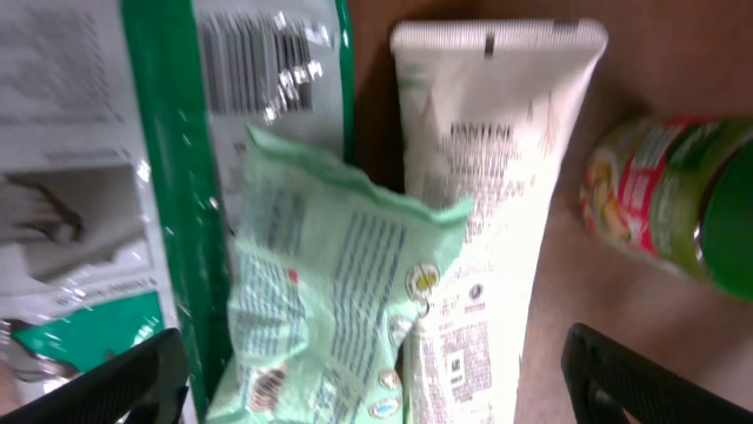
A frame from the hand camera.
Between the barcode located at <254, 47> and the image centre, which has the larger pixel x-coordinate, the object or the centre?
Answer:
The centre.
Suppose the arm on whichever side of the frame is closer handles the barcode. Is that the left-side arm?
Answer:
Yes.
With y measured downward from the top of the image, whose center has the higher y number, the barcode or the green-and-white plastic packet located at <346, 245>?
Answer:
The green-and-white plastic packet.
